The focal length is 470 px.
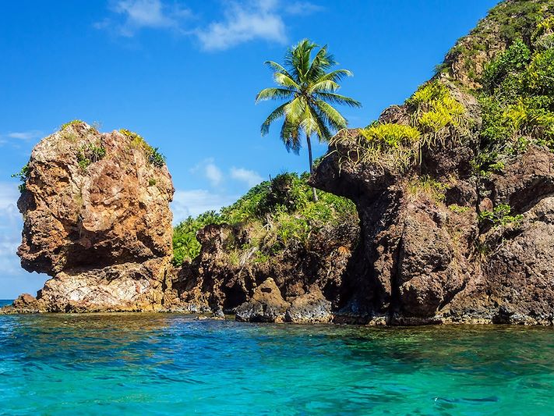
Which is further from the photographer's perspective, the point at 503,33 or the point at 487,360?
the point at 503,33

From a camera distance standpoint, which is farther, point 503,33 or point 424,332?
point 503,33

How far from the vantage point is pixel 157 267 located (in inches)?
1027

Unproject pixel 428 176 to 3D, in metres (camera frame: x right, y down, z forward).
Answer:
(4.75, -1.00, 14.81)

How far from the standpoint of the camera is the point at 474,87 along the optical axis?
88.9 ft

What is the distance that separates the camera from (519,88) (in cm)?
1758

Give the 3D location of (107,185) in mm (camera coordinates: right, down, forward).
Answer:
(-8748, -1169, 24404)

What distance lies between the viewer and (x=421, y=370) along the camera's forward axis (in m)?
7.72

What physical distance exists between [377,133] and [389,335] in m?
6.40

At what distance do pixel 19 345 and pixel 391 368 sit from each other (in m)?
8.79

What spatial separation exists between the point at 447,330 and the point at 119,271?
18635 millimetres

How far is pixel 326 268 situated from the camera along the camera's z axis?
57.0 ft

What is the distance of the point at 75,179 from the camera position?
2441 cm

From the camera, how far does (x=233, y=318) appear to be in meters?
18.3

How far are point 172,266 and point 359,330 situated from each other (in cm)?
1586

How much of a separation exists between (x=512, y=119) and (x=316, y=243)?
315 inches

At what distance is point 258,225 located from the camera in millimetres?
22541

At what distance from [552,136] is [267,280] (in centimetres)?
1069

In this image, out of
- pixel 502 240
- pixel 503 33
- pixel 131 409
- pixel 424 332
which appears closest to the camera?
pixel 131 409

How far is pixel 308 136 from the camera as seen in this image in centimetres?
2629

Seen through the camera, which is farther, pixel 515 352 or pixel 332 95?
pixel 332 95

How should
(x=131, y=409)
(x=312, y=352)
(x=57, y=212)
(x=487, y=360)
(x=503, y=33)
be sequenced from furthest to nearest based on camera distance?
(x=503, y=33), (x=57, y=212), (x=312, y=352), (x=487, y=360), (x=131, y=409)

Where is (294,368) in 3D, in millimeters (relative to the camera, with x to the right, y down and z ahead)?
(300, 2816, 8299)
